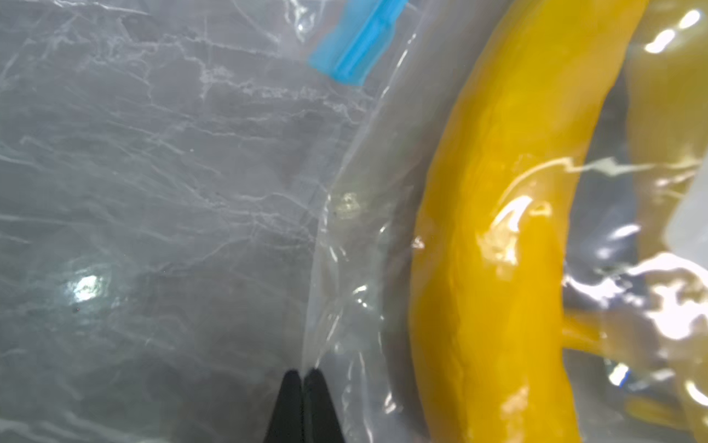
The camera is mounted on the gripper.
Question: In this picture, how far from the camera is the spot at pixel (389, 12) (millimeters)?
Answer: Somewhere near 125 mm.

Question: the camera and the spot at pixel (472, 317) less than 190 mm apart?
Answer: yes

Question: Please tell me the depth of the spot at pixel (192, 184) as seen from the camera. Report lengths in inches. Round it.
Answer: It's about 4 in away.

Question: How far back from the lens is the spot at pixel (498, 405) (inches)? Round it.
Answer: Close to 4 in.

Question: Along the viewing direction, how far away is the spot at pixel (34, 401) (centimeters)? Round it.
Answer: Roughly 10 cm from the viewpoint.

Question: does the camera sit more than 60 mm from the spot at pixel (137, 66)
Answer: yes

